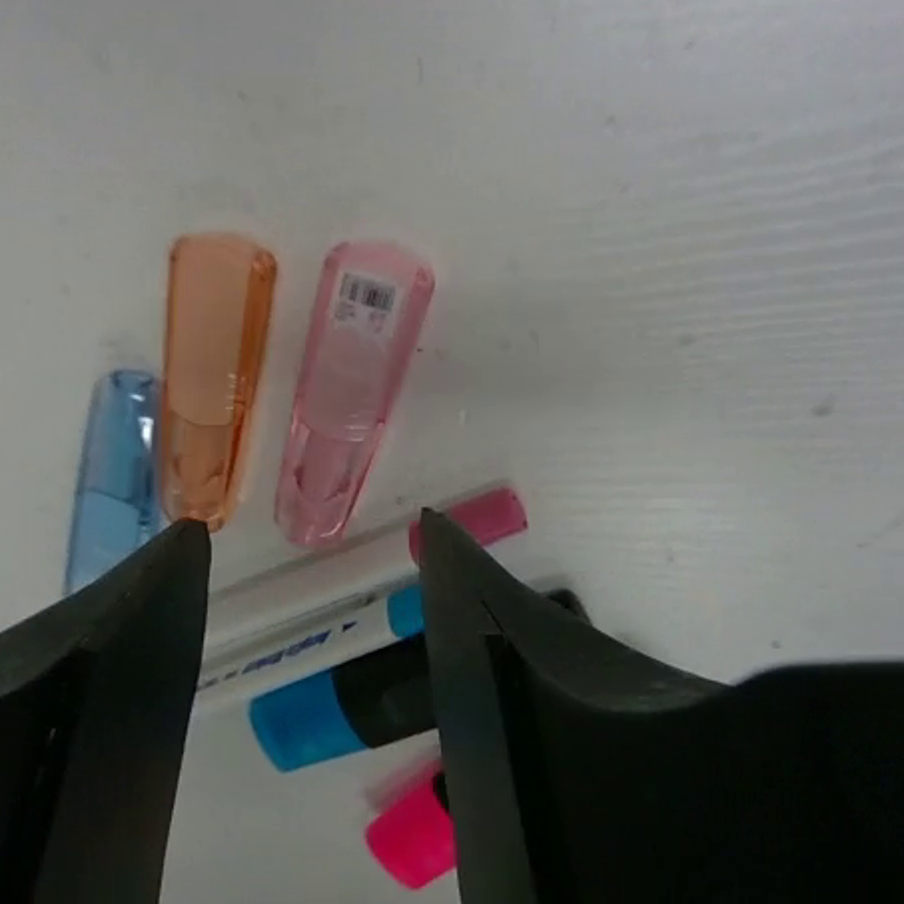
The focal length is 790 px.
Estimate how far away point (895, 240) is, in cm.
16.7
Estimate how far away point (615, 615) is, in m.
0.211
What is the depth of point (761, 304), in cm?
17.8
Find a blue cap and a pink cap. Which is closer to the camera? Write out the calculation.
Blue cap: pixel (300, 723), depth ≈ 23.4 cm
Pink cap: pixel (493, 515), depth ≈ 20.5 cm
Depths: 20.5 < 23.4
Answer: pink cap
